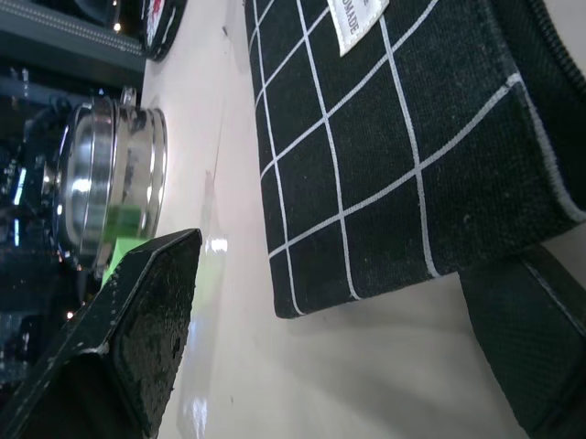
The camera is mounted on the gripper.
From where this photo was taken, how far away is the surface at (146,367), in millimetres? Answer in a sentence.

The surface at (146,367) is at a depth of 65 millimetres.

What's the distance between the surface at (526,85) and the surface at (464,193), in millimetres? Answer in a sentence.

The surface at (464,193) lies at a distance from the surface at (526,85) of about 24 millimetres.

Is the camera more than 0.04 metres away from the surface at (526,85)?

Yes

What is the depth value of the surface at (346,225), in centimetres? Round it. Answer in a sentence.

The surface at (346,225) lies at roughly 12 centimetres from the camera.

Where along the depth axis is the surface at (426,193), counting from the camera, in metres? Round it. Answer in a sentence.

Measured from the camera, the surface at (426,193) is 0.09 metres away.

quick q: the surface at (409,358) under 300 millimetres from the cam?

Yes

